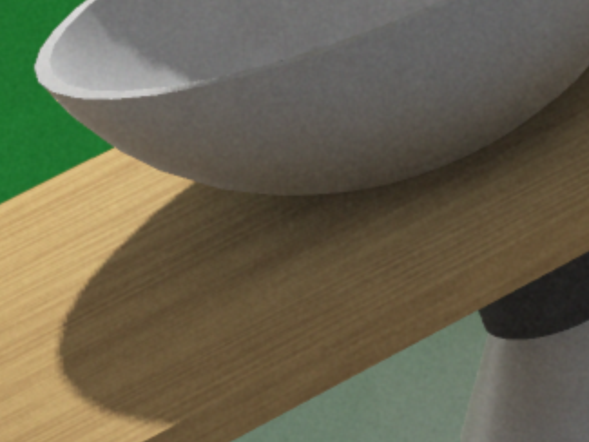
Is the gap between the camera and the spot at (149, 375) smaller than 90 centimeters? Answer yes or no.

Yes

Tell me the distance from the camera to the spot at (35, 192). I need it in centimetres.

49.1 centimeters

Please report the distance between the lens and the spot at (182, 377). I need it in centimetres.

36.9 centimeters

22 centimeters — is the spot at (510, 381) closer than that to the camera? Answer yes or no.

No

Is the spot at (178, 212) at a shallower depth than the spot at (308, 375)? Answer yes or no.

No

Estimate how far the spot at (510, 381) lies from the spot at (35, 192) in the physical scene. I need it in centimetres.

12.2 centimeters

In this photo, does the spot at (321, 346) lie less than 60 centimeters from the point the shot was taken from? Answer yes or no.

Yes

